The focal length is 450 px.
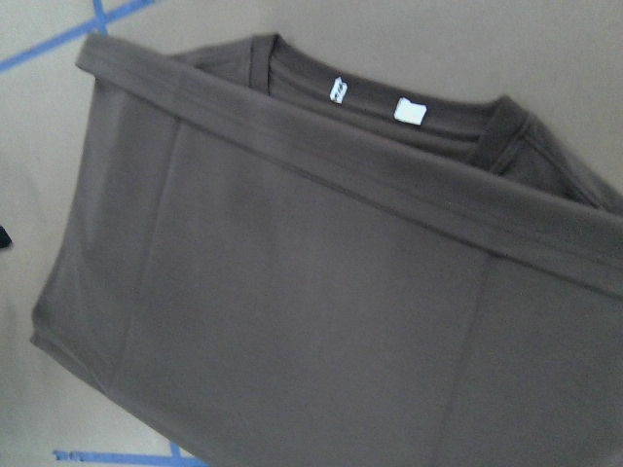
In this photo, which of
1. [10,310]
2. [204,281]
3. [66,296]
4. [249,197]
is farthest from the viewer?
[10,310]

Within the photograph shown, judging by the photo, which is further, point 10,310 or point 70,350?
point 10,310

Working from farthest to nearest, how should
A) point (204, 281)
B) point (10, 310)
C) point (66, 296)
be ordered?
point (10, 310)
point (66, 296)
point (204, 281)

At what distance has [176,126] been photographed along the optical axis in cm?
33.1

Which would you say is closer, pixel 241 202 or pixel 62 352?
pixel 241 202

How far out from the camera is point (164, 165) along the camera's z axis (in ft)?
1.109

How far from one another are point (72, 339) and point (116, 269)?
9.2 centimetres

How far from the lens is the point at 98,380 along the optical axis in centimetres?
39.8

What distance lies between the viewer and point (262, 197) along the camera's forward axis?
11.97 inches

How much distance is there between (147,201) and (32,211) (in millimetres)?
158

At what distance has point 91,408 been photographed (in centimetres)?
43.1

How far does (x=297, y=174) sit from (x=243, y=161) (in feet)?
0.142

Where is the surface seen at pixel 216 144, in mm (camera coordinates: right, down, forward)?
(-68, -62, 317)

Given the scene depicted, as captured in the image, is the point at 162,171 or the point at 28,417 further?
the point at 28,417

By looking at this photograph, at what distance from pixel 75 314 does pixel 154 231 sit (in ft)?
0.418

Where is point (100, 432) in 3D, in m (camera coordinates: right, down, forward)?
(-0.203, 0.192, 0.430)

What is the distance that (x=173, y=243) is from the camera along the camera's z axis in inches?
13.53

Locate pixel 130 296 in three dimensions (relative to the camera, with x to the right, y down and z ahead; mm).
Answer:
(-149, 53, 370)

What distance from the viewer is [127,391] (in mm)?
385

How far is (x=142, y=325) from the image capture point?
36.8cm

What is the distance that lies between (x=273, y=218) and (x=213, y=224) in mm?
51

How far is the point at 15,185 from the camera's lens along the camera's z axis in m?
0.436
